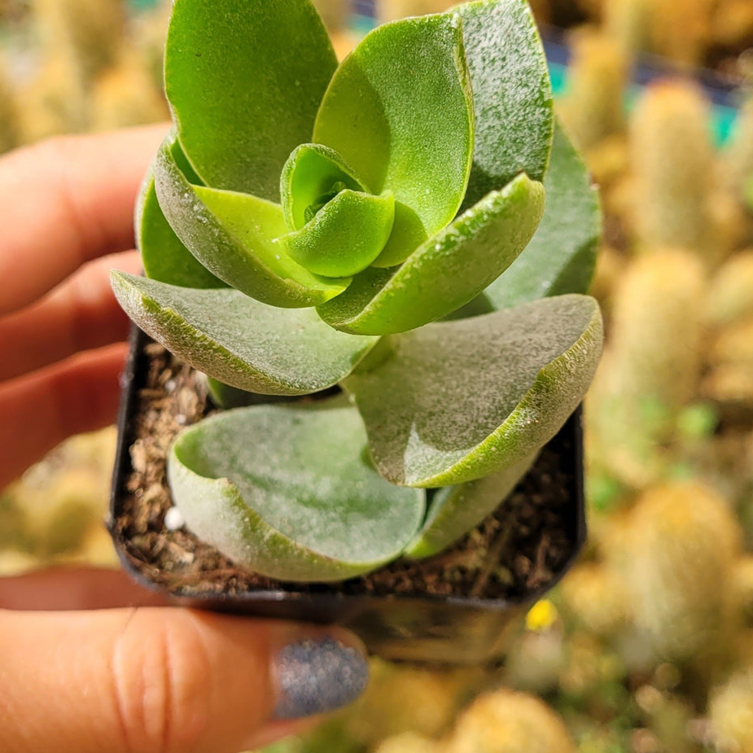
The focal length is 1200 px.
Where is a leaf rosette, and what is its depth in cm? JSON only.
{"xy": [358, 265], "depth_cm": 13.2}
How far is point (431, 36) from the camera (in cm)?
12.3
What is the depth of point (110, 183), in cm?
19.0
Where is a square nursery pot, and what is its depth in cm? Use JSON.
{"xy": [374, 601], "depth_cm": 14.4}
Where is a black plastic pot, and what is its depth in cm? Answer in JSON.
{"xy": [363, 612], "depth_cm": 15.3}
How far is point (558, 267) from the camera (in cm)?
14.5
